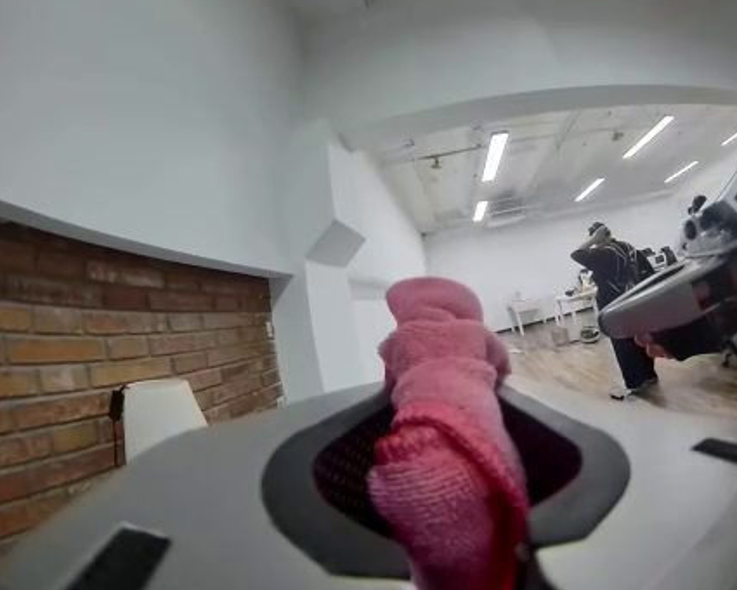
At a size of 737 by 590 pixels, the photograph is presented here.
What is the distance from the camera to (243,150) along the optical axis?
83.3cm

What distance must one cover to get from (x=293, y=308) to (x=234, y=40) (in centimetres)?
109.1

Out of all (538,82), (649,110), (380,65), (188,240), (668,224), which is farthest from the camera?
(668,224)

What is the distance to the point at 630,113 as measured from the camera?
1723mm

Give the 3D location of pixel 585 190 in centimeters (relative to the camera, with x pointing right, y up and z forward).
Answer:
(413.1, 194.0, 366.6)

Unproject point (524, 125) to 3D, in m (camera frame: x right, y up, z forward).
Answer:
(1.762, 1.962, 2.279)

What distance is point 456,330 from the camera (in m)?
0.094

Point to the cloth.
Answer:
(444, 464)

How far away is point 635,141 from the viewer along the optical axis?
7.094ft

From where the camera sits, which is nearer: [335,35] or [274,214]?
[274,214]

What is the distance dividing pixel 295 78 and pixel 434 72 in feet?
2.558

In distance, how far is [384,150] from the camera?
2692mm

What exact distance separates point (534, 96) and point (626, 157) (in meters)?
3.915

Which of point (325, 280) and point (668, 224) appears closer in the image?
point (325, 280)

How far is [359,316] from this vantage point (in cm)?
206.3

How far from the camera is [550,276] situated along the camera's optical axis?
4.573 metres

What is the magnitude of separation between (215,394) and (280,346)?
1.146 feet

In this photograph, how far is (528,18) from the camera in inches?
31.56
